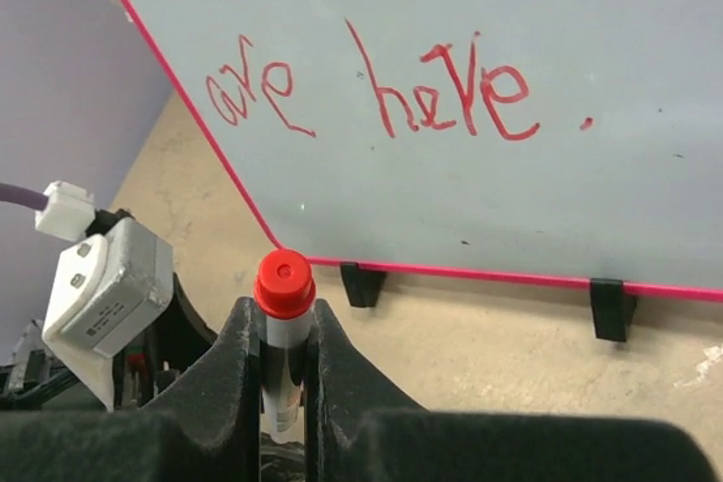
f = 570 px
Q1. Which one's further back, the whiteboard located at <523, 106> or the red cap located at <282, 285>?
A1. the whiteboard

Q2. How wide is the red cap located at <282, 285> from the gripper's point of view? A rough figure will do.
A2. Somewhere near 1 centimetre.

